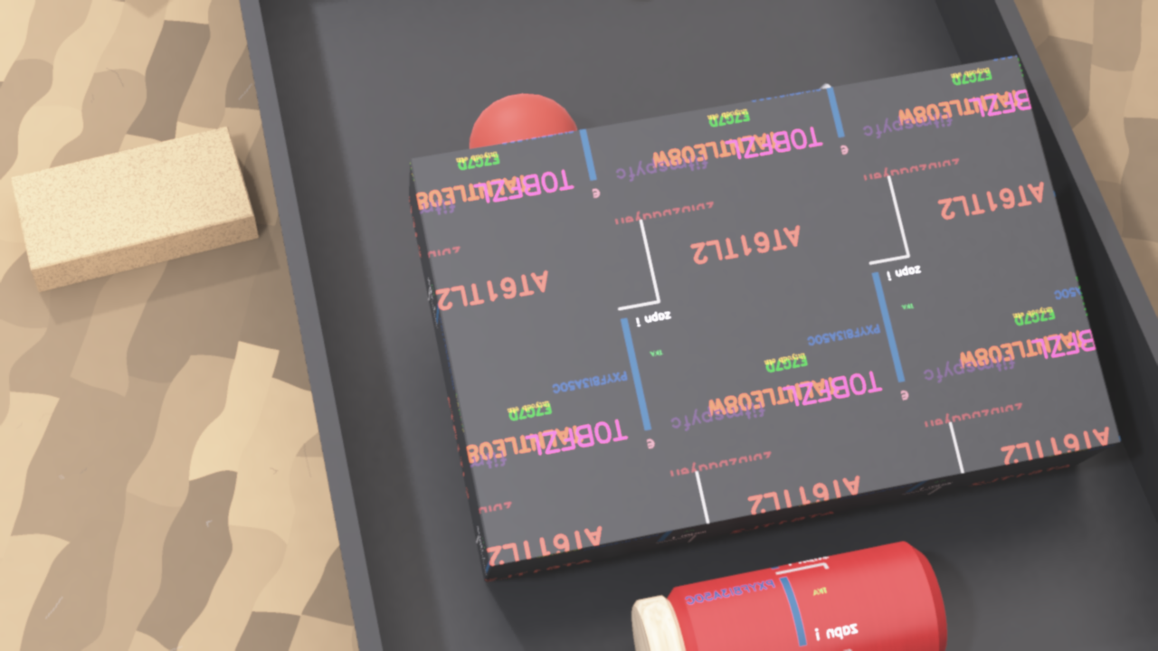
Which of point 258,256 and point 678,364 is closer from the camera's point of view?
point 678,364

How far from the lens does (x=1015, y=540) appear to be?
3.343 ft

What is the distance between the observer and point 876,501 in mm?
1013

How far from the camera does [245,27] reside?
1.10m

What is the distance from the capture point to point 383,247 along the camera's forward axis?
1.11 m

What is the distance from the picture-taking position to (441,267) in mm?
972

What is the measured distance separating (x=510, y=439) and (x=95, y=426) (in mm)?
231

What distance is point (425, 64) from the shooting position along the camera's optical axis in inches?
46.43

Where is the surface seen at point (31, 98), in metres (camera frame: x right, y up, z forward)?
(-0.304, 0.126, 1.166)

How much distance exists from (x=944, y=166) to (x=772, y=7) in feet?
0.77

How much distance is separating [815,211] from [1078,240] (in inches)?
6.07

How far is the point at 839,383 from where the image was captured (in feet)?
3.20

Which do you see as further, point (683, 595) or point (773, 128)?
point (773, 128)

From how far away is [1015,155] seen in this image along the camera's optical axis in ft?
3.31

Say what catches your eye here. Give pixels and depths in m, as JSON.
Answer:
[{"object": "box", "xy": [754, 315], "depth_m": 0.980}]

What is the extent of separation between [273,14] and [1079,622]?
0.56 m

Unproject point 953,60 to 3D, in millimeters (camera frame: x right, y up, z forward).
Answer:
(211, 150, 1186)
